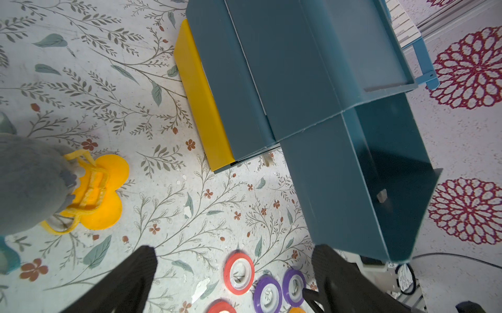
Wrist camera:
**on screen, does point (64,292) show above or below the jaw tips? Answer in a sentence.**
Point (64,292) appears below the jaw tips in the picture.

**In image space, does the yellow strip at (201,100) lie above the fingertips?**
Yes.

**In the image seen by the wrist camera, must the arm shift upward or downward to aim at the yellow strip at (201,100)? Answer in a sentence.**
It has to go up to point at the yellow strip at (201,100).

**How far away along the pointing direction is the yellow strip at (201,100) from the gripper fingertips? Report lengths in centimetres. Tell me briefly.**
19.5 cm or so.

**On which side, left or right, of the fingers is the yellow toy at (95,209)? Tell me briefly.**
Left!

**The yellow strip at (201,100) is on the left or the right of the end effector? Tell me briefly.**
Left, judging by the image.

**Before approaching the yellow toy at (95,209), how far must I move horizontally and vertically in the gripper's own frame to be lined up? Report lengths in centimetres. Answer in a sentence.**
To line the gripper up with the yellow toy at (95,209) in its own frame, it should move 15.8 cm left and 5.0 cm down.

